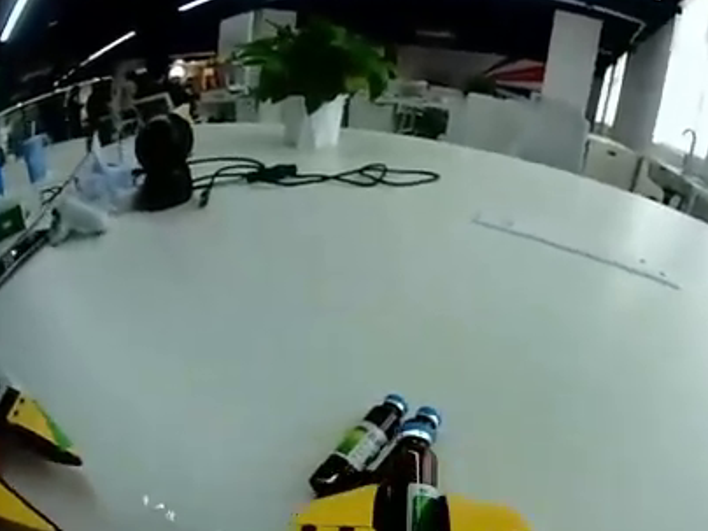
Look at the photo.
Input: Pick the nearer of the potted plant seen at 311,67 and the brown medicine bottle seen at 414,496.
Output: the brown medicine bottle
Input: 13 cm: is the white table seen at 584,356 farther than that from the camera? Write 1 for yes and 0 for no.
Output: 1
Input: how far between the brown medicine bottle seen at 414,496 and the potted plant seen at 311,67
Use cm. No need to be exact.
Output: around 80 cm
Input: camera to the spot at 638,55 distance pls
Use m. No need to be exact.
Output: around 3.16 m
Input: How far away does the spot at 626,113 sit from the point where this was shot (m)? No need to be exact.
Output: around 3.59 m
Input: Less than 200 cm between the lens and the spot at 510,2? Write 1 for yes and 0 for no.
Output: 0
